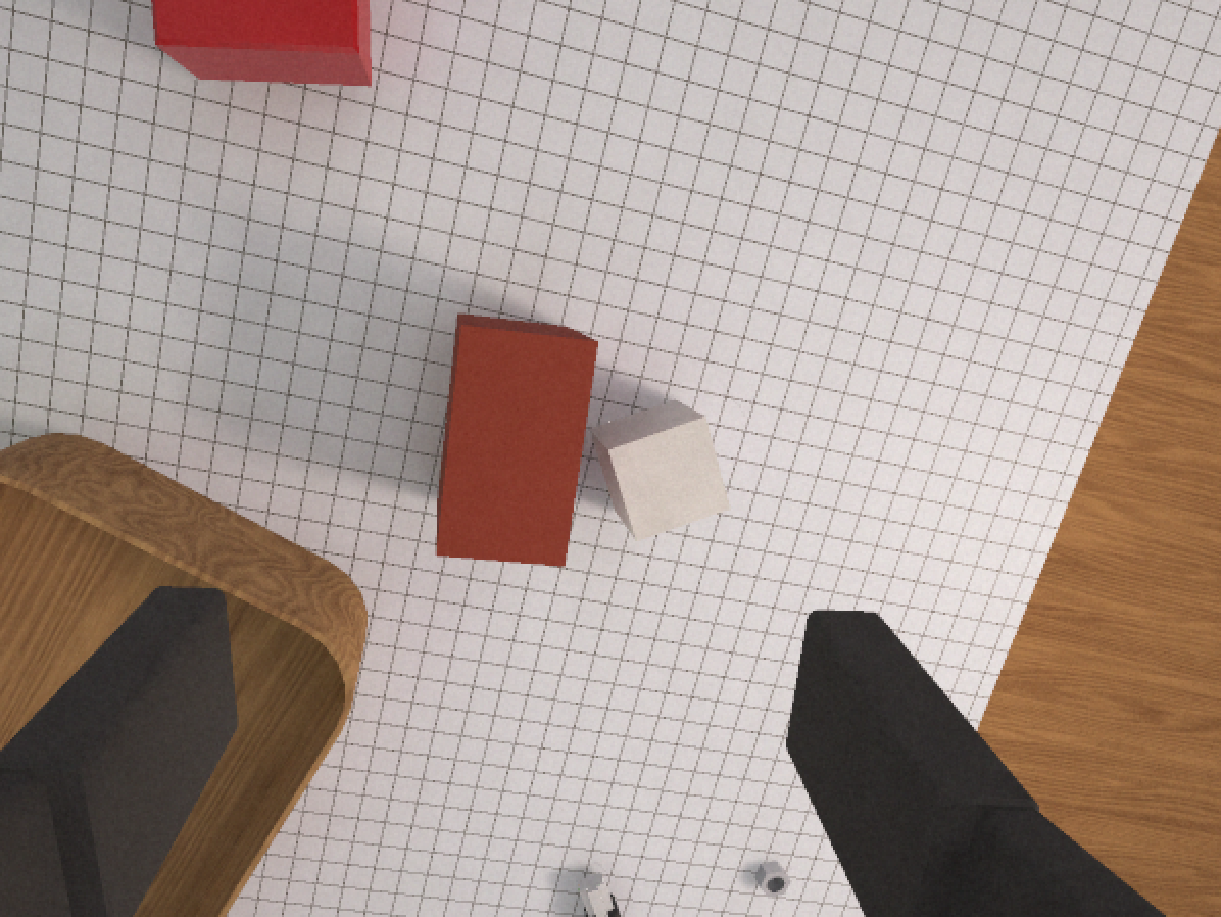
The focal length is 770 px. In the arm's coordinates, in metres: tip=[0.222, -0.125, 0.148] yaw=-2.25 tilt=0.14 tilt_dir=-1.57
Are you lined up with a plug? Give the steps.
Plug: at (601, 911)
Going straight down, the gripper lands at: (478, 474)
Offset right in the picture: about 0.059 m
Offset up in the picture: about -0.210 m
Picture right, in the arm's axes = (cos(yaw), sin(yaw)) = (cos(-2.25), sin(-2.25)) = (-0.628, -0.778)
Picture up, in the arm's axes = (-sin(yaw), cos(yaw)) = (0.778, -0.628)
Move = offset right * picture right + offset up * picture up = 0.059 * (-0.628, -0.778) + (-0.210) * (0.778, -0.628) = (-0.200, 0.086) m
New position = tip + move = (0.222, -0.125) + (-0.200, 0.086) = (0.022, -0.039) m
Length of the move = sqrt((-0.200)^2 + 0.086^2) = 0.218 m
Lined up (within 0.02 m)? 0.218 >= 0.02, so no
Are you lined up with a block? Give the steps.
Block: at (513, 440)
Going straight down, the gripper lands at: (478, 474)
Offset right in the picture: about 0.010 m
Offset up in the picture: about 0.010 m
Picture right, in the arm's axes = (cos(yaw), sin(yaw)) = (cos(-2.25), sin(-2.25)) = (-0.628, -0.778)
Picture up, in the arm's axes = (-sin(yaw), cos(yaw)) = (0.778, -0.628)
Move = offset right * picture right + offset up * picture up = 0.010 * (-0.628, -0.778) + 0.010 * (0.778, -0.628) = (0.002, -0.014) m
New position = tip + move = (0.222, -0.125) + (0.002, -0.014) = (0.224, -0.139) m
Length of the move = sqrt(0.002^2 + (-0.014)^2) = 0.014 m
Lined up (within 0.02 m)? 0.014 < 0.02, so yes
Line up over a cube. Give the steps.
Cube: at (660, 468)
Going straight down, the gripper lands at: (478, 474)
Offset right in the picture: about 0.064 m
Offset up in the picture: about -0.004 m
Picture right, in the arm's axes = (cos(yaw), sin(yaw)) = (cos(-2.25), sin(-2.25)) = (-0.628, -0.778)
Picture up, in the arm's axes = (-sin(yaw), cos(yaw)) = (0.778, -0.628)
Move = offset right * picture right + offset up * picture up = 0.064 * (-0.628, -0.778) + (-0.004) * (0.778, -0.628) = (-0.043, -0.047) m
New position = tip + move = (0.222, -0.125) + (-0.043, -0.047) = (0.179, -0.172) m
Length of the move = sqrt((-0.043)^2 + (-0.047)^2) = 0.064 m
Lined up before moving (within 0.02 m)? 0.064 >= 0.02, so no
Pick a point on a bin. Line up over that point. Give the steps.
Bin: at (7, 638)
Going straight down, the gripper lands at: (478, 474)
Offset right in the picture: about -0.176 m
Offset up in the picture: about -0.080 m
Picture right, in the arm's axes = (cos(yaw), sin(yaw)) = (cos(-2.25), sin(-2.25)) = (-0.628, -0.778)
Picture up, in the arm's axes = (-sin(yaw), cos(yaw)) = (0.778, -0.628)
Move = offset right * picture right + offset up * picture up = -0.176 * (-0.628, -0.778) + (-0.080) * (0.778, -0.628) = (0.048, 0.187) m
New position = tip + move = (0.222, -0.125) + (0.048, 0.187) = (0.270, 0.062) m
Length of the move = sqrt(0.048^2 + 0.187^2) = 0.193 m
Lined up before moving (within 0.02 m)? 0.193 >= 0.02, so no
